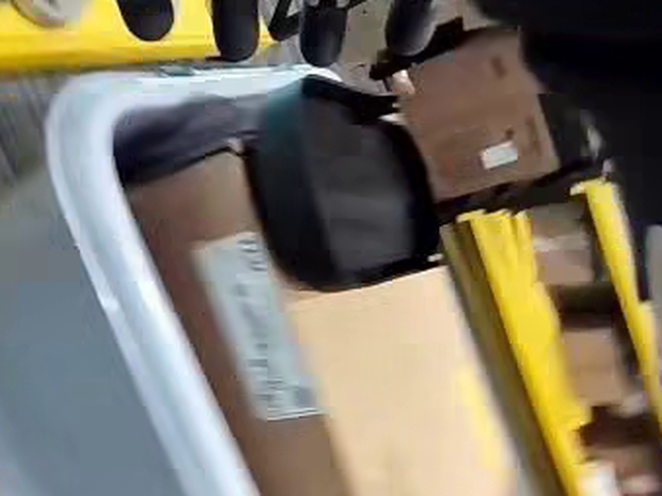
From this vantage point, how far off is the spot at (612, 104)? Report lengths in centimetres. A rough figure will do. 7 cm, roughly.
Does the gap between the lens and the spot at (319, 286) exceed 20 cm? Yes
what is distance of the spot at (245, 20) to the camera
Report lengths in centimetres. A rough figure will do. 15 cm, roughly.
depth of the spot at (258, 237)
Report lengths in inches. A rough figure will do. I'd say 13 in.
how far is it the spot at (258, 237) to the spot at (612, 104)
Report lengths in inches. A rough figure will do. About 10 in, straight-line.
